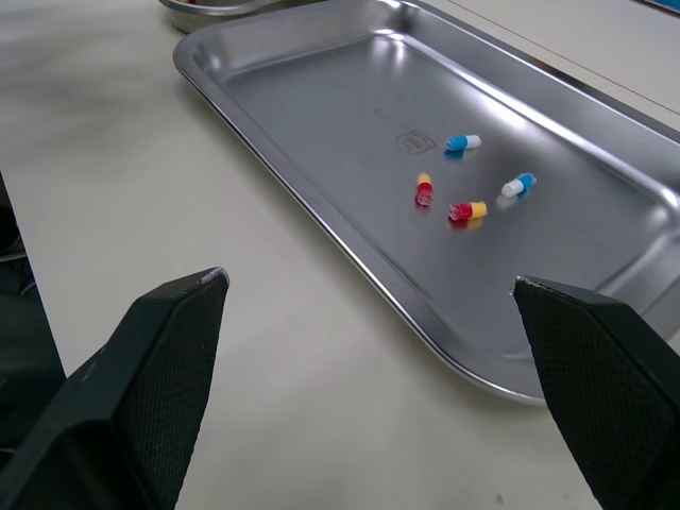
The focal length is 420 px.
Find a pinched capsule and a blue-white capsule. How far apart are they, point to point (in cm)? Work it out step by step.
Pinched capsule: pixel (473, 209), depth: about 20.7 cm
Blue-white capsule: pixel (459, 142), depth: about 24.3 cm
Offset in the image plane: about 4.4 cm
Depth offset = 24.3 - 20.7 = 3.6 cm
Distance = sqrt(offset in the image plane^2 + depth offset^2) = sqrt(4.4^2 + 3.6^2) = 5.7 cm
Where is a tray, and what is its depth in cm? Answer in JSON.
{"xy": [347, 92], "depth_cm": 28.2}
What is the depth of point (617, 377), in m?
0.066
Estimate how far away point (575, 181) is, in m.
0.240
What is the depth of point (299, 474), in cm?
13.4
